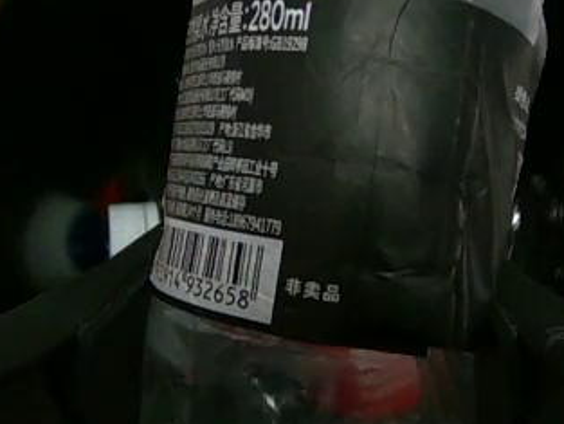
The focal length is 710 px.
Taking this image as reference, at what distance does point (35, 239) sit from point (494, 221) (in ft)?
0.534

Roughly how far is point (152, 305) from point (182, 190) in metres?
0.019

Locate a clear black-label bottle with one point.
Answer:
[359, 165]

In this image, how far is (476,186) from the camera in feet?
0.306

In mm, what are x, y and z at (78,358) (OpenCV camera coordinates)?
(-24, 17, 90)

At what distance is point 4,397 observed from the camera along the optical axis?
0.072 m

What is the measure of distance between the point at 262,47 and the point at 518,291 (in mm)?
49

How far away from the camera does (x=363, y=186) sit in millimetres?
91

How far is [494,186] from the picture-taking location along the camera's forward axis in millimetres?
96

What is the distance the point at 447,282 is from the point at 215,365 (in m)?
0.033

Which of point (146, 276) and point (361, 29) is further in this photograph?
point (146, 276)

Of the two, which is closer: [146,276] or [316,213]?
[316,213]

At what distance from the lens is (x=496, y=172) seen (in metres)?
0.096

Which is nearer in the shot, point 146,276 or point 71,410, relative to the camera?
point 71,410

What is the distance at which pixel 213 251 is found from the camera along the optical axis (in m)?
0.098

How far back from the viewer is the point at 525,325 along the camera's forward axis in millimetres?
86

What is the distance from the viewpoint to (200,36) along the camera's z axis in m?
0.108

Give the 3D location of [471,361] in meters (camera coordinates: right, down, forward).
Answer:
(0.026, 0.020, 0.097)
